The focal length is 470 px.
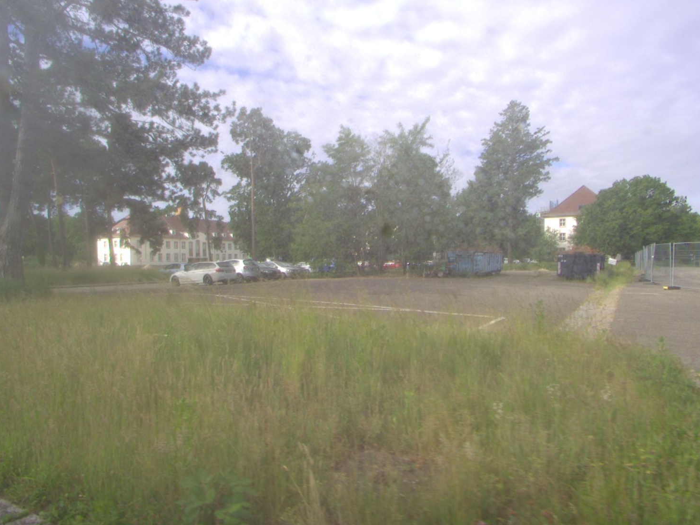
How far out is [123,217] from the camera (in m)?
44.6

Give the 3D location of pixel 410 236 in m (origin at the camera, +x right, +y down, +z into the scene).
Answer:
(4.10, -1.72, 31.91)

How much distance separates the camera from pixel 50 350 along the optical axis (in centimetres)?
462

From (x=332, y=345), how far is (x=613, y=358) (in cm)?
345

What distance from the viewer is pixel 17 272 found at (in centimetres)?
1580

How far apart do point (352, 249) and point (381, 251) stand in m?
2.50

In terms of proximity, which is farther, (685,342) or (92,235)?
(92,235)

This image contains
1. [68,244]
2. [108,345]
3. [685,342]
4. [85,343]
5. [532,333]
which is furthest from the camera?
[68,244]

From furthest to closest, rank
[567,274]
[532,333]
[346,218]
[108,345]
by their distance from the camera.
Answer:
[346,218]
[567,274]
[532,333]
[108,345]

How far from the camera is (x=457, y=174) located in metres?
29.5

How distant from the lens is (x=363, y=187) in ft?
121

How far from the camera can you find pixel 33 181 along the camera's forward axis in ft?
53.5

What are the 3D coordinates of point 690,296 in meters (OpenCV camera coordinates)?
(12.87, 1.24, 17.66)

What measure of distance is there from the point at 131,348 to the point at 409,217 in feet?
83.0

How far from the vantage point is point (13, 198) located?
16.3 metres

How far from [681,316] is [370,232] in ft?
79.7

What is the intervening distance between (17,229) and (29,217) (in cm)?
59

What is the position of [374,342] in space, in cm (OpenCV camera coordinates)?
(28, 88, 531)

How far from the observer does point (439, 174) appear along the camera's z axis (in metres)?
31.7

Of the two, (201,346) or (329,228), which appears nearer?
(201,346)

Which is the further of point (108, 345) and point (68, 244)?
point (68, 244)

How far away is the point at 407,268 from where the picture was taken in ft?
107

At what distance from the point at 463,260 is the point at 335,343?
27.8 m
